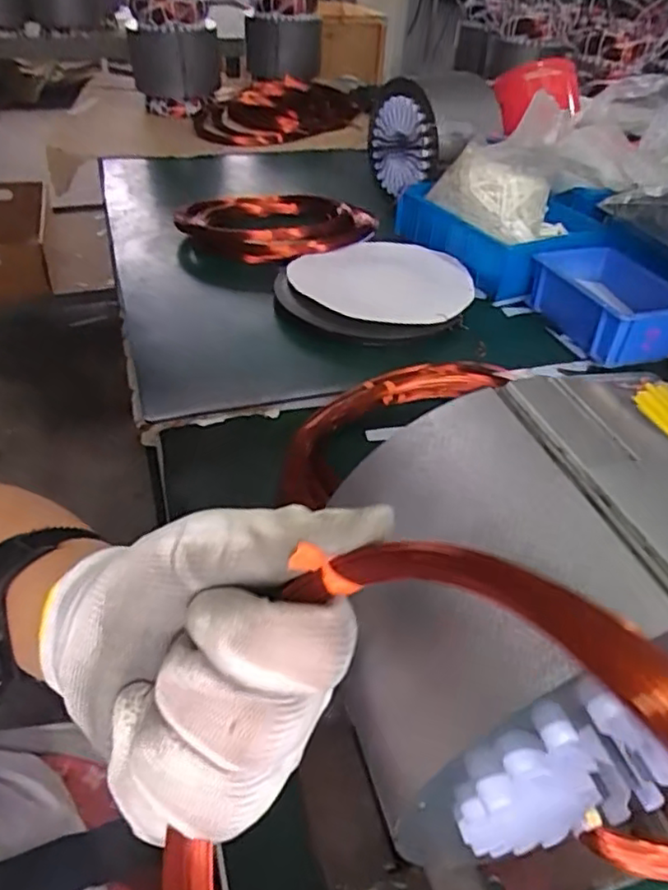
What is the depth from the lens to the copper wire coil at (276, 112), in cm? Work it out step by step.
Edges: (193, 124), (358, 104)
True size across the view ≈ 30.6 cm
Size in pixels = √((358 − 193)² + (124 − 104)²) = 166 px
Focal length ≈ 640 px
Distance from the camera = focal length × true size ÷ size in pixels = 640 × 30.6 ÷ 166 = 118.0 cm
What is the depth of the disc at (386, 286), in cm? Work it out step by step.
Edges: (273, 291), (475, 291)
True size across the view ≈ 21.0 cm
Size in pixels = 475 − 273 = 202 px
Distance from the camera = focal length × true size ÷ size in pixels = 640 × 21.0 ÷ 202 = 66.5 cm
